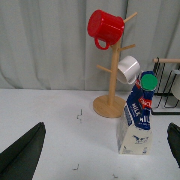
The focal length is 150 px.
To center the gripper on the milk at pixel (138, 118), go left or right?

right

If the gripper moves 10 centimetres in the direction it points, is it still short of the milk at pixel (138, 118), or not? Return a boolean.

true

